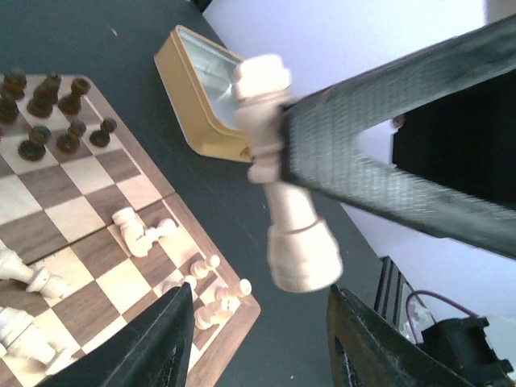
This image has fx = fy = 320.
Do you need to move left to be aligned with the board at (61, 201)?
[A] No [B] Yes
[B]
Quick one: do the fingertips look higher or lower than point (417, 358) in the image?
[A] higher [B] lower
[A]
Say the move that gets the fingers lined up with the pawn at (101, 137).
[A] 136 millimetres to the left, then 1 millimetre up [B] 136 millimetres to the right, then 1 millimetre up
[A]
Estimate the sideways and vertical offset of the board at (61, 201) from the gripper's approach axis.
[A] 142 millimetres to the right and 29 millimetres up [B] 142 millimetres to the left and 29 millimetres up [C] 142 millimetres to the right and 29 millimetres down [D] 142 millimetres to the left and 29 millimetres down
[D]
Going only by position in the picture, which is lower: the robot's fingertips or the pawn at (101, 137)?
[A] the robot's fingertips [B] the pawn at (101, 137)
[A]
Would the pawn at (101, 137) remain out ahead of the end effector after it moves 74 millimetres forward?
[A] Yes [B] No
[A]
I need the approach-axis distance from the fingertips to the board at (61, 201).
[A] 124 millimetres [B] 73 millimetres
[A]
